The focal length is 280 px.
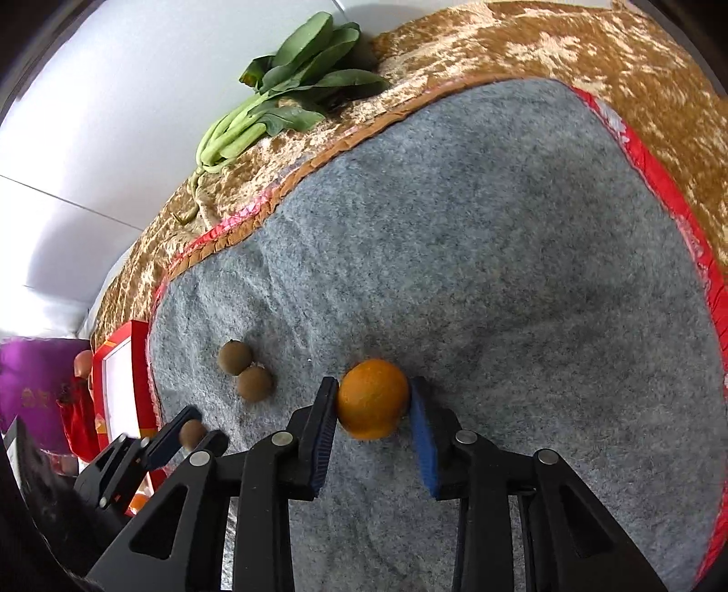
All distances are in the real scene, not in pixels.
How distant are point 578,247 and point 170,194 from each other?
400mm

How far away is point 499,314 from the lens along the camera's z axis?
10.4 centimetres

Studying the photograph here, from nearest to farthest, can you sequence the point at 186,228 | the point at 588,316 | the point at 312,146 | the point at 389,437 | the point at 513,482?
the point at 513,482
the point at 588,316
the point at 389,437
the point at 312,146
the point at 186,228

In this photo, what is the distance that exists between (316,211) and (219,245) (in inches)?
3.75

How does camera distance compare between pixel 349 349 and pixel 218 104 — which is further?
pixel 218 104

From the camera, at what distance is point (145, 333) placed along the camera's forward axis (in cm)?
22.6

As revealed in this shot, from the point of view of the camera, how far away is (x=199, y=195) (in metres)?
0.217

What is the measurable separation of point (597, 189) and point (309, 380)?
0.550 ft

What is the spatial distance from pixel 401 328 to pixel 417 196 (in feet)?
0.198

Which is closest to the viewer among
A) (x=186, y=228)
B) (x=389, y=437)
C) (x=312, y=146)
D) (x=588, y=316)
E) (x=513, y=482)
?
(x=513, y=482)

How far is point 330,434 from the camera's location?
92 millimetres

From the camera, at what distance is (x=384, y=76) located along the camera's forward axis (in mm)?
152

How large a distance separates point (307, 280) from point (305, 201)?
0.042m

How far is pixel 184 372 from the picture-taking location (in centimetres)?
19.5

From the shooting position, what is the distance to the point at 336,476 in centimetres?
12.4

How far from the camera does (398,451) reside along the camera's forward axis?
0.112 metres

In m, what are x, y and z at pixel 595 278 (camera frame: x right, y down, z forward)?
(0.089, -0.014, 0.084)

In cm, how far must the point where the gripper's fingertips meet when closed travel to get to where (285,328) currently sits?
6.1

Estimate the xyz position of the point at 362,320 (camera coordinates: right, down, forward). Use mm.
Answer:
(-4, 4, 128)

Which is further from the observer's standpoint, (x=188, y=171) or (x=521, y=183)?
(x=188, y=171)

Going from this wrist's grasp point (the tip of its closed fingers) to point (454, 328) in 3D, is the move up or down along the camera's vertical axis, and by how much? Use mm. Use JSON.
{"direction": "up", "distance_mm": 30}

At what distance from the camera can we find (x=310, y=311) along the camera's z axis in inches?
5.42

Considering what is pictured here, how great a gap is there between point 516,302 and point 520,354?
0.069ft

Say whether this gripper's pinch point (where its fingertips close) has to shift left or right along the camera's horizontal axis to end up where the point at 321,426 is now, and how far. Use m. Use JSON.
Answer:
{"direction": "left", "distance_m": 0.017}

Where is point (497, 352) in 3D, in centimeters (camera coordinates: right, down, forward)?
(5.1, 1.6, 10.5)

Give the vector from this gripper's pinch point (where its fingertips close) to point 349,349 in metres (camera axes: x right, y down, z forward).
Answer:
(-0.011, -0.019, 0.002)

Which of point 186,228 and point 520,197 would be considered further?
point 186,228
